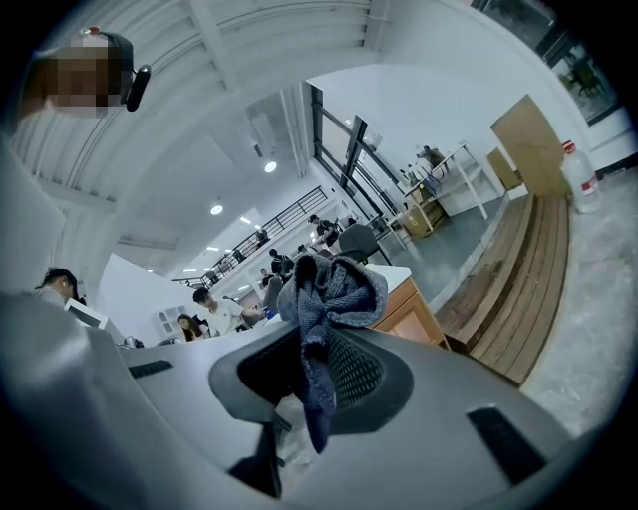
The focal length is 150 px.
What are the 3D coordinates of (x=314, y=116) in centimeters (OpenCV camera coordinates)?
(-9.9, -436.3, 380.7)

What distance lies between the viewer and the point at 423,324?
0.516 m

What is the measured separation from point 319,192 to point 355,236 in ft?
15.752

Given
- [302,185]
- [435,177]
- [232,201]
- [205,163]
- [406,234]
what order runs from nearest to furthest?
[435,177], [406,234], [205,163], [232,201], [302,185]

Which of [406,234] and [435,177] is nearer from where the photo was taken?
[435,177]

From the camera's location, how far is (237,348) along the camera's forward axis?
2.64 inches

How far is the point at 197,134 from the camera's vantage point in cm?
272.0

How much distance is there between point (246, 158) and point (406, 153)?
4.629 meters

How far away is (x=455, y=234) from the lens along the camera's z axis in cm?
139.6

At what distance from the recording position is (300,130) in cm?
428.6

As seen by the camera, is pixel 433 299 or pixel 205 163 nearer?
pixel 433 299

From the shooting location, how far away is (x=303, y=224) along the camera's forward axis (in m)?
5.818

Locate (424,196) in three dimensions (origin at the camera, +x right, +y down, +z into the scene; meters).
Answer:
(1.717, -0.921, 2.062)

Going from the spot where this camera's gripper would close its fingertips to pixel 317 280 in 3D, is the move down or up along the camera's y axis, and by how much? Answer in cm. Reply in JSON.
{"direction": "up", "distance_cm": 3.4}

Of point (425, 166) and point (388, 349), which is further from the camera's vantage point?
point (425, 166)

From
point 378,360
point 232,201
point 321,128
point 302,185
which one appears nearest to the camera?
point 378,360

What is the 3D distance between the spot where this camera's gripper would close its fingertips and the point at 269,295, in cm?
111.4

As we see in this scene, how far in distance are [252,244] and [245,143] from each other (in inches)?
143.49

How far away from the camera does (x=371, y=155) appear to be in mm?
3248

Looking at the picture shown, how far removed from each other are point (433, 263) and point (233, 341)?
1.744 metres

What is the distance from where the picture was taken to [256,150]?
13.863ft

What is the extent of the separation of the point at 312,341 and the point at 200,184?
5611 mm

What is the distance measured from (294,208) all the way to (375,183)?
10.830 ft

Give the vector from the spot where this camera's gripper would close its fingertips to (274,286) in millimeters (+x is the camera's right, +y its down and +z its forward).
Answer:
(-342, 212, 1080)

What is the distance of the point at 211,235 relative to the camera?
555.6cm

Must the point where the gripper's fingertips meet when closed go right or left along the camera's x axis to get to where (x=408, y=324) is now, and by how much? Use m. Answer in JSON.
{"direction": "right", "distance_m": 0.370}

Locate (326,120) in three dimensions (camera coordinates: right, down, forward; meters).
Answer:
(0.258, -3.917, 3.570)
